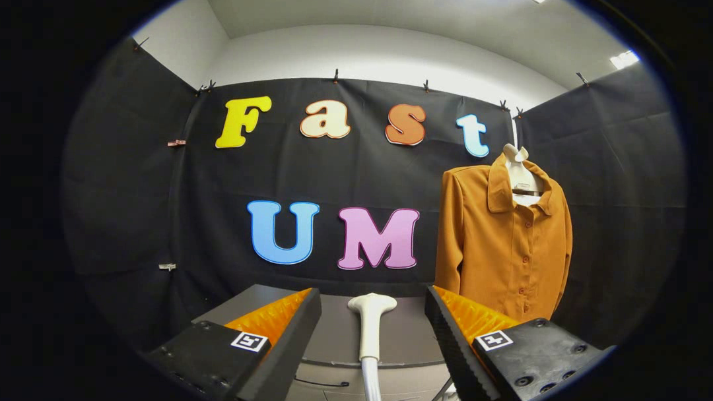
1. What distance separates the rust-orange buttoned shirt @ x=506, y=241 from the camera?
0.398 meters.
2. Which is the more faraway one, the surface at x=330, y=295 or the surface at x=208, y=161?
The surface at x=208, y=161 is more distant.
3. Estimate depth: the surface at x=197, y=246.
Depth: 0.836 meters.
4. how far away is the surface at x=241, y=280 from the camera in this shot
About 0.852 meters from the camera.
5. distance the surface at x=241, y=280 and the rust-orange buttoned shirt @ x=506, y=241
Best guess: 1.049 meters.
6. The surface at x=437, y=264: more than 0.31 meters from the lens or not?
Yes
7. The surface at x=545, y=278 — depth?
Its depth is about 0.360 meters.
